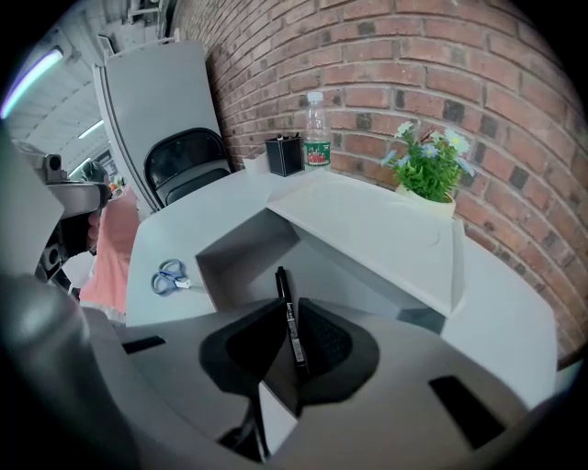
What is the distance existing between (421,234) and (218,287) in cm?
24.4

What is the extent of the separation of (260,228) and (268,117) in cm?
50.2

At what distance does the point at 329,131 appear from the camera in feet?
0.89

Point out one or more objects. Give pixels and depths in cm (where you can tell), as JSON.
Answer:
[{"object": "water bottle", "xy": [317, 140]}, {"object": "potted plant", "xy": [431, 164]}, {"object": "black chair", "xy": [185, 166], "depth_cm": 54.2}, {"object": "black pen", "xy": [291, 317], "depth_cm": 13.4}, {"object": "desk", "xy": [163, 240]}, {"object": "black holder", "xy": [286, 157], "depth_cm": 40.5}]

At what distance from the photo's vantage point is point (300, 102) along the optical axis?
0.33 metres

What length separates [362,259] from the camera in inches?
4.49

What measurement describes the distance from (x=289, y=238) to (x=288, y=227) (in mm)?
18

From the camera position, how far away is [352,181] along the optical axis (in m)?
0.21

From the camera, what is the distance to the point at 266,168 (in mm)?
500

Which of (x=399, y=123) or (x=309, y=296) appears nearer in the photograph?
(x=309, y=296)

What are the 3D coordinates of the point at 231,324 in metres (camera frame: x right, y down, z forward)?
(-0.033, 0.050, 0.062)

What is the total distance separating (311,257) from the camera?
191mm

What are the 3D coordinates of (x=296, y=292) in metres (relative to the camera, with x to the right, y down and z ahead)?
(0.002, 0.074, 0.159)

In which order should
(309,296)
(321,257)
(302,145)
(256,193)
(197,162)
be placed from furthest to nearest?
(197,162) > (302,145) > (256,193) > (321,257) > (309,296)

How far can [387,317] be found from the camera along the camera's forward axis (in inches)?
4.77

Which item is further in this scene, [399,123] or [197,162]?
[197,162]

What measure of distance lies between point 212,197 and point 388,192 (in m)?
0.45

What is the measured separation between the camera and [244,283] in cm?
17.4
